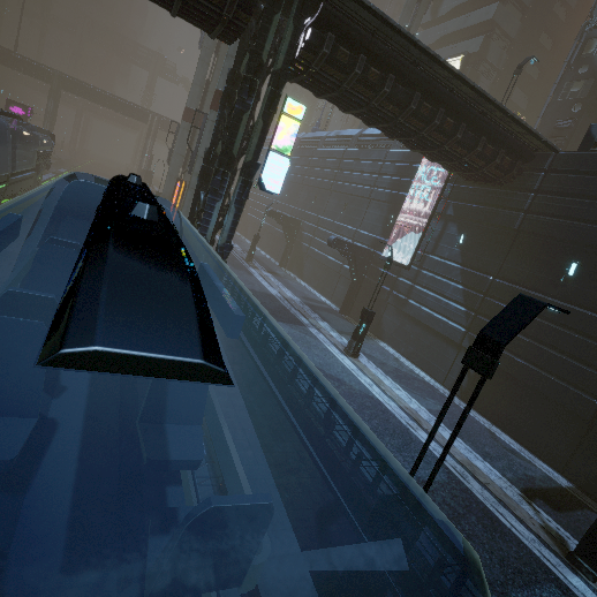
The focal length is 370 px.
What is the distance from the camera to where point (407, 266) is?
22.0m

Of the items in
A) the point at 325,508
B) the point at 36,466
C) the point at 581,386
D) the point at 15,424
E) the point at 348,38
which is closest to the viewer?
the point at 15,424

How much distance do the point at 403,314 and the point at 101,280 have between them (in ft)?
72.5

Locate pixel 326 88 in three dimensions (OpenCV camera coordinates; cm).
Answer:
(103, -775, 1352)

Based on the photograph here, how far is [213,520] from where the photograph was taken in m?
1.72

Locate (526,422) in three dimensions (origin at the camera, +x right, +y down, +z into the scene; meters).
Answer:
(9.34, 5.08, 15.43)

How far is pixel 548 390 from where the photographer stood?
14.8 metres

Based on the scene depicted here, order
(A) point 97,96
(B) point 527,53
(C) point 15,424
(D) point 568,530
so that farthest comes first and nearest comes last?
(A) point 97,96 > (B) point 527,53 > (D) point 568,530 > (C) point 15,424

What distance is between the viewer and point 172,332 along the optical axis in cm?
132

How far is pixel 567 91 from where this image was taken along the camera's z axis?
27.9 m

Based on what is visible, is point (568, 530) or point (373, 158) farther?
point (373, 158)

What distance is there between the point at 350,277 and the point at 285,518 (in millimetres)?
19673

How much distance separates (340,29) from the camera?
38.6ft

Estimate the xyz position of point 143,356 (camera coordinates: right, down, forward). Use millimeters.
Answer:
(-496, 185, 1169)

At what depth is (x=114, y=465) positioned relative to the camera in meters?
3.07

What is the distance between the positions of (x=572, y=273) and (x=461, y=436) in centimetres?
791

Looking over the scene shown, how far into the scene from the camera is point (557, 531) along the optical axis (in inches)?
409

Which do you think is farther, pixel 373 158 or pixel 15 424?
pixel 373 158

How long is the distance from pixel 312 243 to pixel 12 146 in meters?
21.8

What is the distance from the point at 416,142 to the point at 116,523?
57.0 feet

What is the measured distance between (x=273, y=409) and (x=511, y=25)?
4578cm

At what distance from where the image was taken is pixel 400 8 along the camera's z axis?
59.1m

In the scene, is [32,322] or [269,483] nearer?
[32,322]
